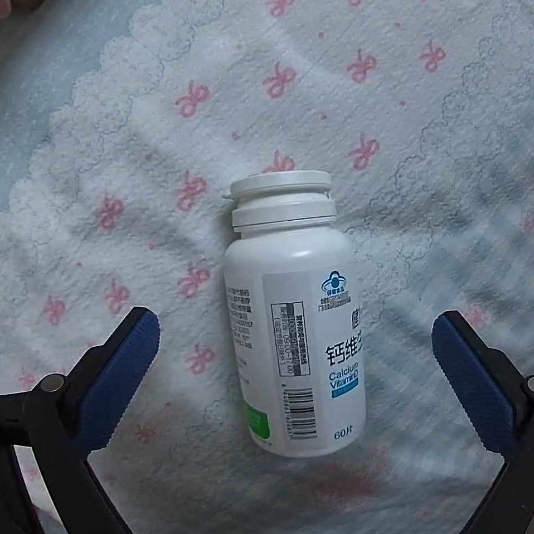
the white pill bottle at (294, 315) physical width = 4.5cm
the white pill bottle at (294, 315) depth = 10.4cm
